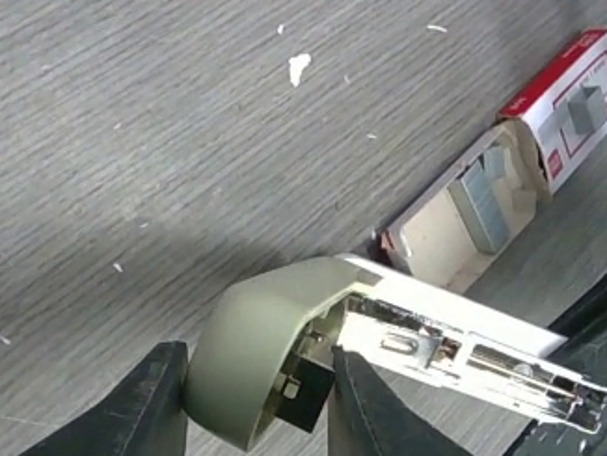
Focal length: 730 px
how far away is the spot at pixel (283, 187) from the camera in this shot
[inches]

Close to 8.9in.

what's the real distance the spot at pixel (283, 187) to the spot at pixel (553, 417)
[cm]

roughly 10.9cm

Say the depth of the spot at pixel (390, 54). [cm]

Roughly 25.1cm from the viewpoint.

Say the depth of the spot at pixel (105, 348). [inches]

Roughly 7.6in from the viewpoint.

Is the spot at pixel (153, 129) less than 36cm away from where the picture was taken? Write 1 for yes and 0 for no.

1

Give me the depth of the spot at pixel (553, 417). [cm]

22.4cm.

